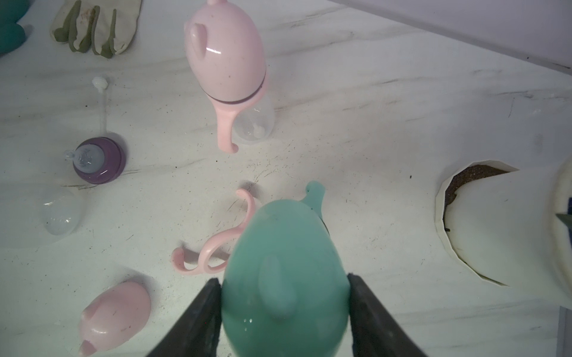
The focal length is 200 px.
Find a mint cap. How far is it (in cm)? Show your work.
Location: (280, 234)
Opposite edges: (225, 269), (343, 269)
Size in pixels = 343 - 225 = 118 px
True size: about 5.4 cm
Distance = focal length * true size / size in pixels = 200 * 5.4 / 118 = 9.2 cm
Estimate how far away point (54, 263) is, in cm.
29.2
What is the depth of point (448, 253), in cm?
29.4
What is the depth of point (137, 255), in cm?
29.4
